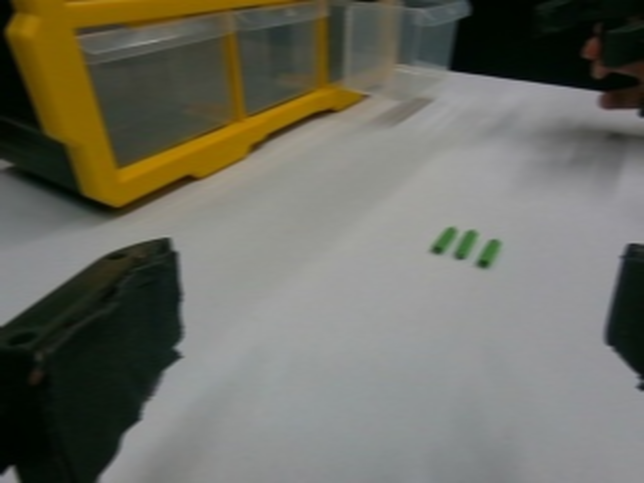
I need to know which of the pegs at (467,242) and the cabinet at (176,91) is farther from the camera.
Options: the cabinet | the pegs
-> the cabinet
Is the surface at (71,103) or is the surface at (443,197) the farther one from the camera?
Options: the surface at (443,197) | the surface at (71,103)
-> the surface at (443,197)
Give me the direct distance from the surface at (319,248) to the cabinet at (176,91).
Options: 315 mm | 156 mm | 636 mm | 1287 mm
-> 156 mm
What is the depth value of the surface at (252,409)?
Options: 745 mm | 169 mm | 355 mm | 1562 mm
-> 169 mm
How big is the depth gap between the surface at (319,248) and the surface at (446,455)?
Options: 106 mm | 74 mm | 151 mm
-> 106 mm
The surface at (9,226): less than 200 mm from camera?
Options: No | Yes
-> No
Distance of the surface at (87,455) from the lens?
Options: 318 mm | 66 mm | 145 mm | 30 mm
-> 66 mm
